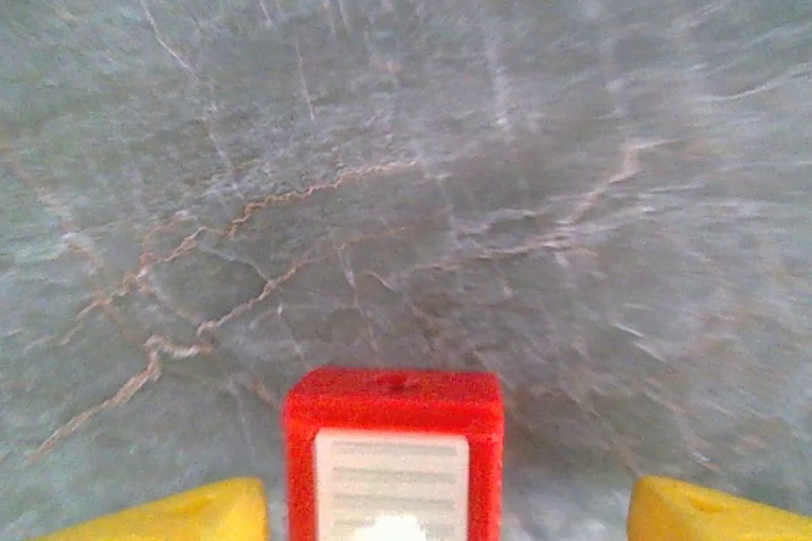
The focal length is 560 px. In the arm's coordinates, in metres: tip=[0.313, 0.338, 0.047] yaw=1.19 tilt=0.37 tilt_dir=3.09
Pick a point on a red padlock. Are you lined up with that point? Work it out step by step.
Red padlock: at (393, 449)
Where the gripper would land: (451, 493)
Error right in the picture ~ -0.010 m
Error up in the picture ~ 0.008 m
Picture right, in the arm's axes = (cos(yaw), sin(yaw)) = (cos(1.19), sin(1.19)) = (0.372, 0.928)
Picture up, in the arm's axes = (-sin(yaw), cos(yaw)) = (-0.928, 0.372)
Move = error right * picture right + error up * picture up = -0.010 * (0.372, 0.928) + 0.008 * (-0.928, 0.372) = (-0.011, -0.006) m
New position = tip + move = (0.313, 0.338) + (-0.011, -0.006) = (0.302, 0.332) m
Length of the move = sqrt((-0.011)**2 + (-0.006)**2) = 0.013 m
Lined up (within 0.02 m)? 0.013 < 0.02, so yes
